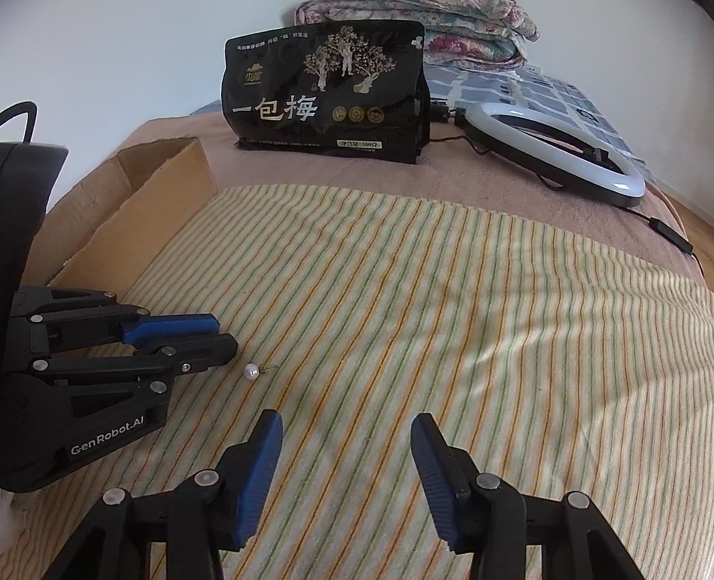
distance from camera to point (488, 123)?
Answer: I'd say 30.6 cm.
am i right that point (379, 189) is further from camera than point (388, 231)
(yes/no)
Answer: Yes
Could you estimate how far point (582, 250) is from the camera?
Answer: About 21.3 cm.
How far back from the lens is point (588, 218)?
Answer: The camera is 24.6 cm from point (588, 218).
